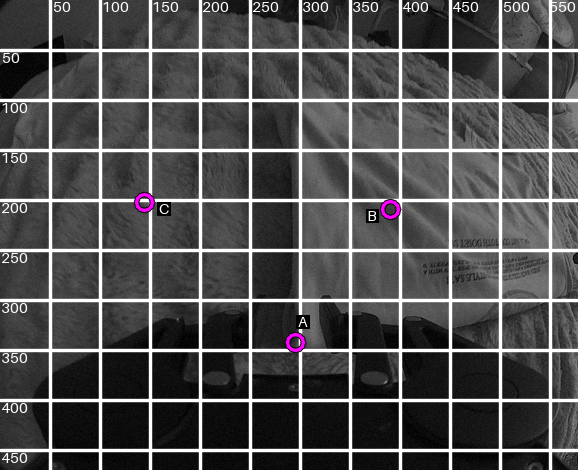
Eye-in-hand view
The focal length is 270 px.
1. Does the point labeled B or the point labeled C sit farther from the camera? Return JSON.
{"value": "point labeled B"}
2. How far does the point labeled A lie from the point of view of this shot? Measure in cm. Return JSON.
{"value_cm": 17.5}
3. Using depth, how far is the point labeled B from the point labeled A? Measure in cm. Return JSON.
{"value_cm": 14.4}
